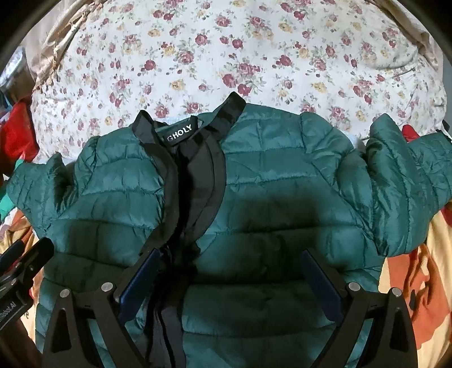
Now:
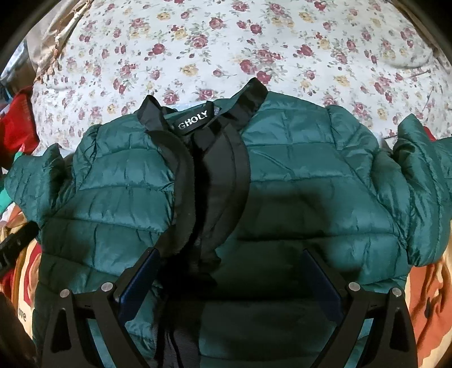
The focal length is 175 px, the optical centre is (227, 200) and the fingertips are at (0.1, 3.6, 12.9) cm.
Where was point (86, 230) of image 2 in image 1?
[89, 229]
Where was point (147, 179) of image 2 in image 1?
[142, 185]
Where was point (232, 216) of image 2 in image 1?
[210, 213]
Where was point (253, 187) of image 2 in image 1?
[228, 189]
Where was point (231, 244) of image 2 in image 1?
[209, 237]
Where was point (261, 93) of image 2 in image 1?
[239, 106]
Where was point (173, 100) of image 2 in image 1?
[164, 113]
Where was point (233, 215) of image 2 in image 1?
[211, 213]
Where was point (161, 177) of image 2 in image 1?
[153, 183]
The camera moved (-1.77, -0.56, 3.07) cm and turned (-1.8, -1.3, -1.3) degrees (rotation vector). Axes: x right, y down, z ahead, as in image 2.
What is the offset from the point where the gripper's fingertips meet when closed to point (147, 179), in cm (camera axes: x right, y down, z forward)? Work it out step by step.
In image 1: (142, 185)
Lens distortion: small
Without the rotation = (142, 185) rotated by (1.8, 1.3, 1.3) degrees = (147, 178)
Shift in y = 178 − 179 = -1 px, too small to triangulate
Depth by eye ≈ 17.9 cm
Right of the camera ≈ -8.9 cm
Down from the camera ≈ -2.3 cm
Offset = (right, down, depth) − fingertips = (-8.9, -2.3, 17.9) − (0.1, 3.6, 12.9) = (-9.0, -5.9, 5.0) cm
Would the fingertips close on that exact spot? no
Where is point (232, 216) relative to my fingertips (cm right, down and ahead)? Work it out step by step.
In image 1: (210, 213)
Lens distortion: small
Without the rotation = (210, 213) rotated by (1.8, 1.3, 1.3) degrees = (214, 207)
Shift in x = 214 − 232 = -18 px
Pixels from centre = 214 − 227 = -13 px
Depth = (focal length × move right − pixels from centre × move ahead) / shift = (175 × (-1.77) − (-13) × 3.07) / (-18) = (-309.75 − (-39.91)) / (-18) = -269.84 / (-18) = 15.0 cm
Right of the camera = (x − centre x) × depth / focal length = (232 − 227) × 15.0 / 175 = 0.4 cm
Down from the camera = (y − centre y) × depth / focal length = (216 − 200) × 15.0 / 175 = 1.4 cm
Offset = (right, down, depth) − fingertips = (0.4, 1.4, 15.0) − (0.1, 3.6, 12.9) = (0.3, -2.2, 2.1) cm
Would the fingertips close on that exact spot? no
